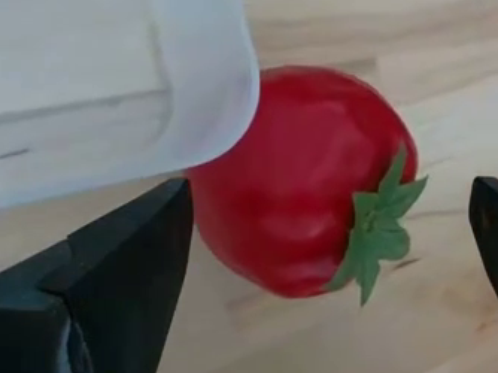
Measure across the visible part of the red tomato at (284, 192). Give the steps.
True span ≈ 6.4 cm
Opposite edges: (227, 266), (368, 85)
Span in pixels = sqrt((368 - 227)^2 + (266 - 85)^2) = 229 px
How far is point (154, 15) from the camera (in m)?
0.172
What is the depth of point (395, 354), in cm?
19.2
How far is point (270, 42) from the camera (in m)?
0.189
